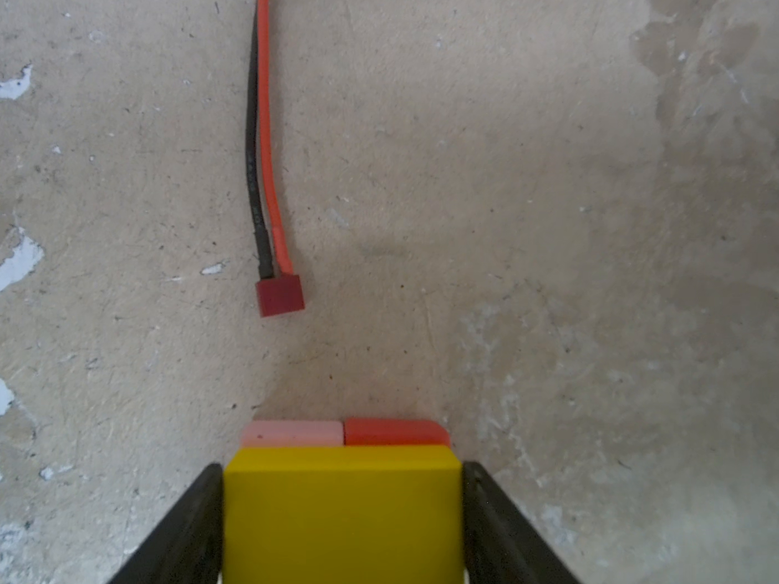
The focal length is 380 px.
Does a leftward nudge carry the pink block at (x=265, y=433) away from the centre or toward the centre of the image?
Away from the centre

Tapping the pink block at (x=265, y=433) on its right edge sends it which way, toward the centre or away from the centre of the image?
Away from the centre

